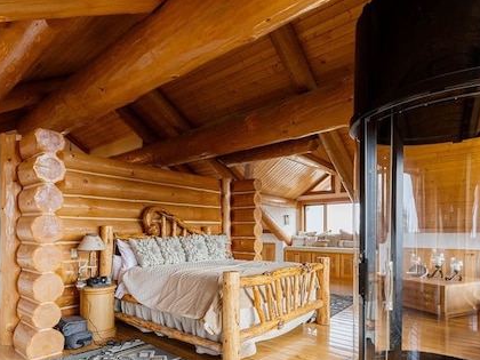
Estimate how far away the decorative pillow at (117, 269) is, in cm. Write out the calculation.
Edge pixels: (117, 254), (116, 280)
Real size ≈ 35.3 cm
Size in pixels = √((117 - 116)² + (280 - 254)²) = 26 px
Focal length ≈ 330 px
Distance = focal length · real size / size in pixels = 330 · 35.3 / 26 = 448.0 cm
